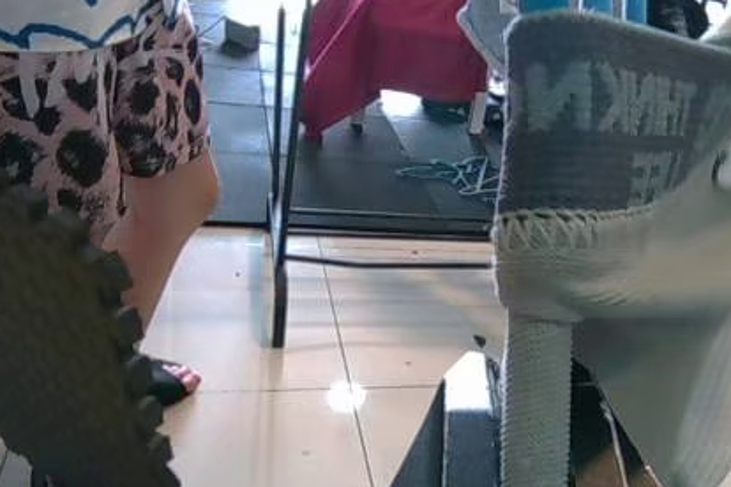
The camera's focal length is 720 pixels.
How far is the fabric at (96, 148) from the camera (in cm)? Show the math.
True size: about 18.1 cm
Opposite edges: (73, 51), (114, 219)
Size in pixels = sqrt((114 - 73)^2 + (219 - 51)^2) = 173 px
Depth = focal length * true size / size in pixels = 720 * 18.1 / 173 = 75.3 cm
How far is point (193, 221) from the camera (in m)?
1.020
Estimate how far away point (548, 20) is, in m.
0.071
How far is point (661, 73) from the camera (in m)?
0.074
